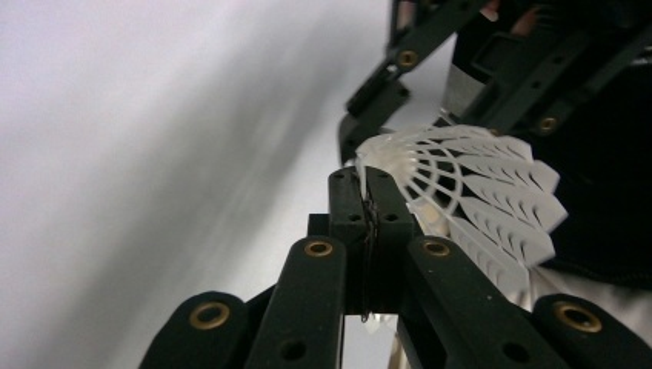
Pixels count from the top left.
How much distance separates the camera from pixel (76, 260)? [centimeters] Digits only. 17
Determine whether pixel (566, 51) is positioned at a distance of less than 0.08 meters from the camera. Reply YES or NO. NO
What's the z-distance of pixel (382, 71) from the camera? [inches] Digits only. 5
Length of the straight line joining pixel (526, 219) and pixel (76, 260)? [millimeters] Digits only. 211
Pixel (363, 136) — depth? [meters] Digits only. 0.13
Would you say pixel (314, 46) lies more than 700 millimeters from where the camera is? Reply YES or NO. NO
